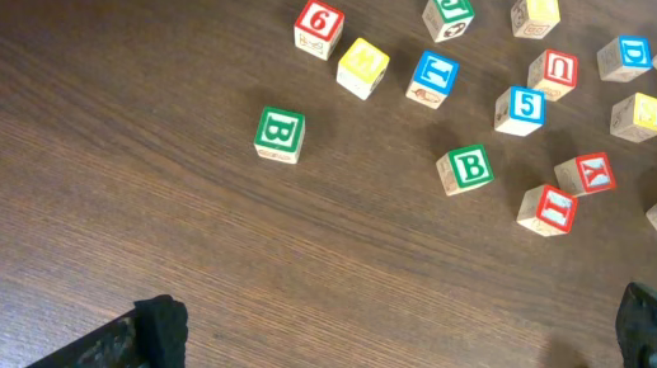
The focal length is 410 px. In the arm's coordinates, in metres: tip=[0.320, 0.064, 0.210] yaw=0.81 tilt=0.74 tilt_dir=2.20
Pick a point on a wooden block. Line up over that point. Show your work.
Wooden block: pixel (638, 112)
Going straight down, the gripper lands at: (337, 294)
Gap right in the picture ≈ 0.252 m
Gap up in the picture ≈ 0.156 m
Picture right, in the arm's axes = (cos(yaw), sin(yaw)) = (cos(0.81), sin(0.81)) = (0.689, 0.724)
Picture up, in the arm's axes = (-sin(yaw), cos(yaw)) = (-0.724, 0.689)
Move = gap right × picture right + gap up × picture up = 0.252 × (0.689, 0.724) + 0.156 × (-0.724, 0.689) = (0.061, 0.290) m
Goal = tip + move = (0.320, 0.064) + (0.061, 0.290) = (0.381, 0.354) m
Length of the move = √(0.061² + 0.290²) = 0.296 m
Already lined up (within 0.02 m)? 0.296 ≥ 0.02, so no
